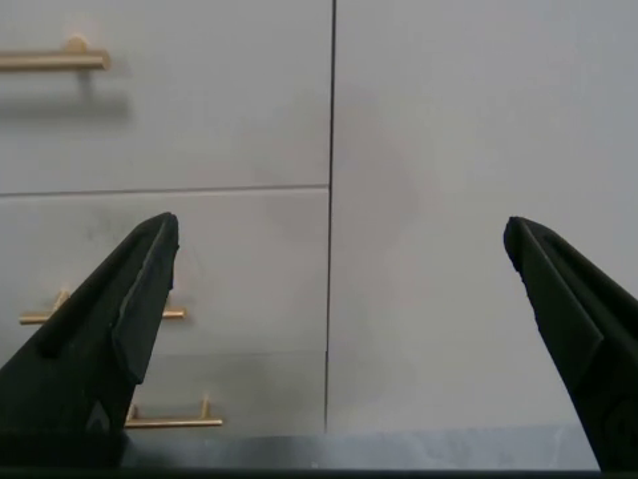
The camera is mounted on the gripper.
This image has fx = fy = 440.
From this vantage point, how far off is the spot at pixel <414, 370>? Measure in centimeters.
60.1 cm, roughly.
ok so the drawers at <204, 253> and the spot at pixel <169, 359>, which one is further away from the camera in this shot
The spot at pixel <169, 359> is more distant.
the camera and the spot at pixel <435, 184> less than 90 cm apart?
Yes
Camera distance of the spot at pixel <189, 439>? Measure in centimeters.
I'd estimate 69.4 cm.
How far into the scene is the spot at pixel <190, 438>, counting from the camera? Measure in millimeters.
Approximately 694 mm.
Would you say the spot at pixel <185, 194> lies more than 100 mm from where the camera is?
Yes
